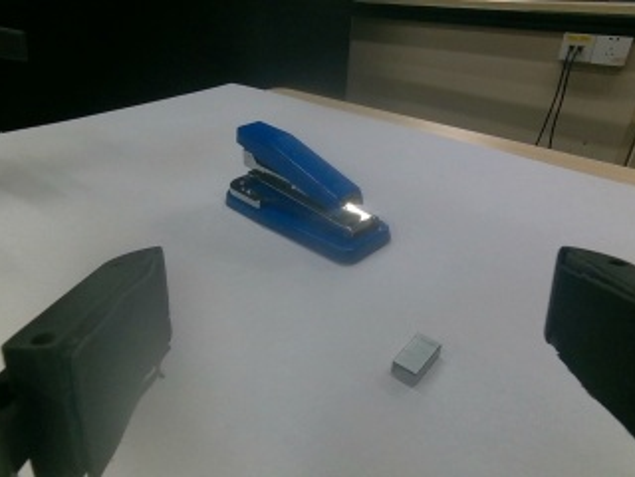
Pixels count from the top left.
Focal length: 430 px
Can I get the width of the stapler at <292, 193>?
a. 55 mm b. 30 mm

a.

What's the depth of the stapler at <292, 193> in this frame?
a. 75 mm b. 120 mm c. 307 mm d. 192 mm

c.

